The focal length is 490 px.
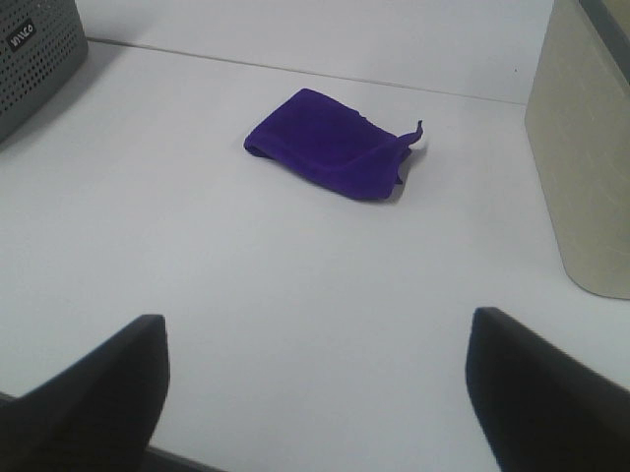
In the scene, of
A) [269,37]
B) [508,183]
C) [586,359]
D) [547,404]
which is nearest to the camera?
[547,404]

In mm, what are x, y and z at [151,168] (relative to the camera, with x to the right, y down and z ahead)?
(-184, -57, 555)

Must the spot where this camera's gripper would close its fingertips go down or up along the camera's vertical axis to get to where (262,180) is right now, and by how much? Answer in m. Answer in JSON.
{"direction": "up", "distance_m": 0.074}

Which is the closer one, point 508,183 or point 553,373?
point 553,373

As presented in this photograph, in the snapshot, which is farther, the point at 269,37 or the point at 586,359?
the point at 269,37

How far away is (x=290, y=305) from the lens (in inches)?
16.80

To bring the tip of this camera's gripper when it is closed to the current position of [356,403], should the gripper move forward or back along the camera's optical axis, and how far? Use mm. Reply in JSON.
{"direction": "forward", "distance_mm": 244}

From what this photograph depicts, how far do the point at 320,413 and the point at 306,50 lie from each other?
540 millimetres

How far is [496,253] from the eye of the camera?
1.528 ft

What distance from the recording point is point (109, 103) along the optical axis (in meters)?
0.64

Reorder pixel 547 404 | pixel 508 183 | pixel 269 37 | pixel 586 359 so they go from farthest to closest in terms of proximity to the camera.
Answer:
pixel 269 37 → pixel 508 183 → pixel 586 359 → pixel 547 404

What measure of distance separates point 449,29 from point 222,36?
0.35 meters

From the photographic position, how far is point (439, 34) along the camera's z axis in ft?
2.51

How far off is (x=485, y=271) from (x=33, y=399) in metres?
0.42

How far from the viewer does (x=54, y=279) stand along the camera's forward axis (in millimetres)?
447

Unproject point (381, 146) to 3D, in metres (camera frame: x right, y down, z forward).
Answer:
(0.072, -0.080, 0.535)

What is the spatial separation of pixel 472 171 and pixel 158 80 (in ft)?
1.42

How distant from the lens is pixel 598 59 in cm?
38.0

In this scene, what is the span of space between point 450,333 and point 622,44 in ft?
0.83

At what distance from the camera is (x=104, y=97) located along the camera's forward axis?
0.65m

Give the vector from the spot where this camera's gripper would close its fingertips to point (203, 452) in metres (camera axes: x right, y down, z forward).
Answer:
(-0.077, 0.129, 0.220)

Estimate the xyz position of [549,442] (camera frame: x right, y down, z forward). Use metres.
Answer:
(0.040, 0.038, 0.085)

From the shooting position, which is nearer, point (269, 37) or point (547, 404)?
point (547, 404)

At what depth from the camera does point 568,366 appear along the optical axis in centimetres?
8.9

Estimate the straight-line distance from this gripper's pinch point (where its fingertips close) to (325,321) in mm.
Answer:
299

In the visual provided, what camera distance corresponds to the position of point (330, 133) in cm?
57.3

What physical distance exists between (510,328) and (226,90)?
614mm
